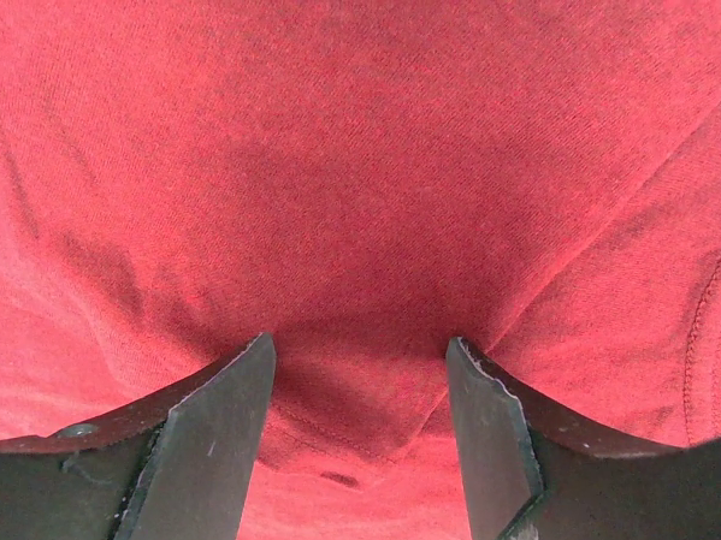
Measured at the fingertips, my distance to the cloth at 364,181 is 0.053 metres.
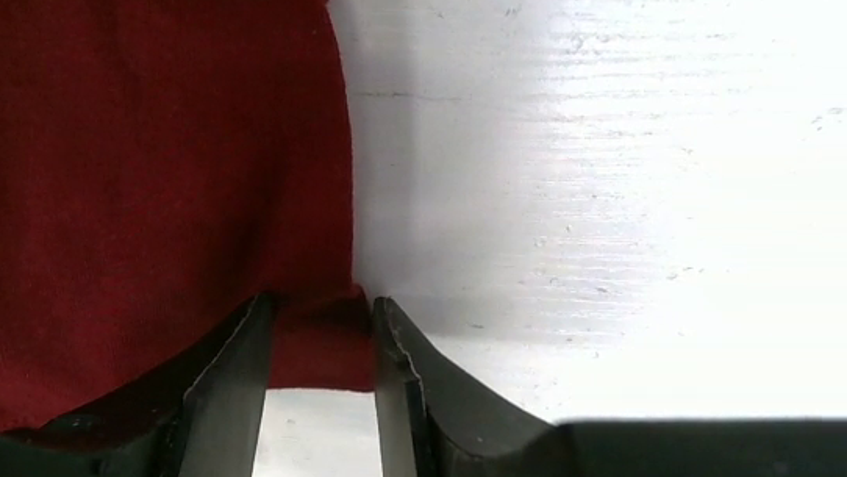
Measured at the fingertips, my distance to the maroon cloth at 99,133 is 0.065 metres.
